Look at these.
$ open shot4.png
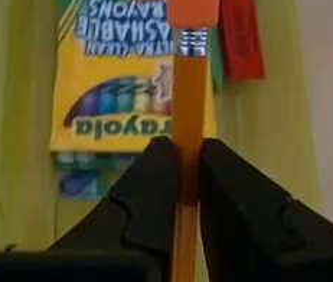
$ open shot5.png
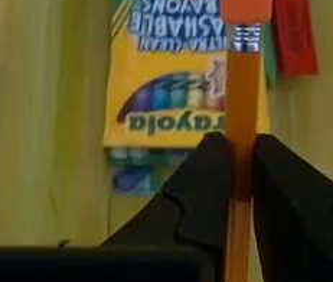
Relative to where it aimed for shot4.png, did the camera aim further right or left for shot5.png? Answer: Left.
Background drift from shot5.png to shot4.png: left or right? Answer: Left.
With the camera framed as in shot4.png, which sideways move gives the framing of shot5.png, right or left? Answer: Left.
